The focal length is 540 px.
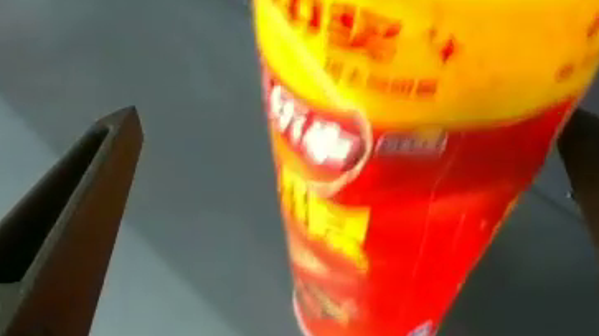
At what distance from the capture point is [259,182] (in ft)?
0.956

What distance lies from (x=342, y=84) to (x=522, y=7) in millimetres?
28

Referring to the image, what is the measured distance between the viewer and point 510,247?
26.4 centimetres

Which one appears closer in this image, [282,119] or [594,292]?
[282,119]

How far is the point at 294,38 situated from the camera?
0.080m

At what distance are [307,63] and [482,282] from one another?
0.676 feet

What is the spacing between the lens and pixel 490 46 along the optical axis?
6.9 centimetres

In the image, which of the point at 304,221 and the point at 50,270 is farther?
the point at 304,221

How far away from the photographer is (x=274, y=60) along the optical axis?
91mm

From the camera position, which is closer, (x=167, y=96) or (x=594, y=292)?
(x=594, y=292)

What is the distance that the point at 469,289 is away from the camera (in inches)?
10.02

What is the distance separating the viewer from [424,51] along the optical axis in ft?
0.231

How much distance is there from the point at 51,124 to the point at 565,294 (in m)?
0.288

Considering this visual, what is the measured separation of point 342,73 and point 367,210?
0.039 meters

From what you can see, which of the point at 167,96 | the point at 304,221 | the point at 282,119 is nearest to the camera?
the point at 282,119

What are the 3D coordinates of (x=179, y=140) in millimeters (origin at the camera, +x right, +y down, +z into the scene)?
(-68, -15, 308)

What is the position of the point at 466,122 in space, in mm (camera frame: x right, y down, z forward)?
(26, -7, 83)

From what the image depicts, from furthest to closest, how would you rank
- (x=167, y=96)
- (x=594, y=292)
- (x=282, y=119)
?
(x=167, y=96) → (x=594, y=292) → (x=282, y=119)

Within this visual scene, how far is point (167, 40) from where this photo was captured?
1.160 feet

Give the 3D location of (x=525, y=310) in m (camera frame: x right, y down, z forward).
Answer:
(0.104, 0.065, 0.248)

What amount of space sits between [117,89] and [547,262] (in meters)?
0.257

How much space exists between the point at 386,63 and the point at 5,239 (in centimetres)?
6.3

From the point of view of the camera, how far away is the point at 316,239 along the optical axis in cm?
13.9
